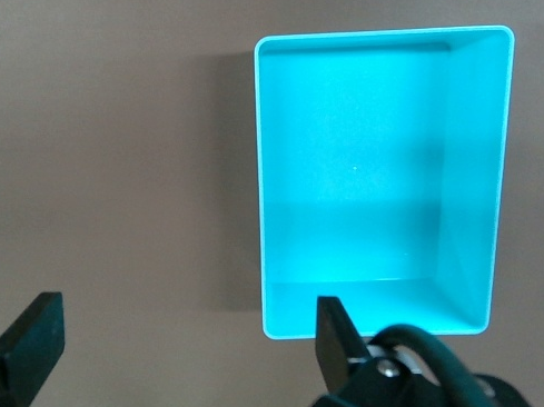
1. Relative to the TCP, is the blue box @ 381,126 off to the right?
Yes
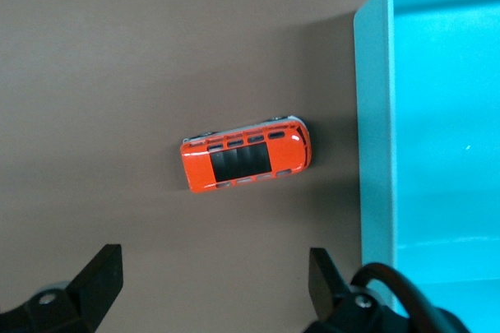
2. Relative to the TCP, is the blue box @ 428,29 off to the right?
Yes
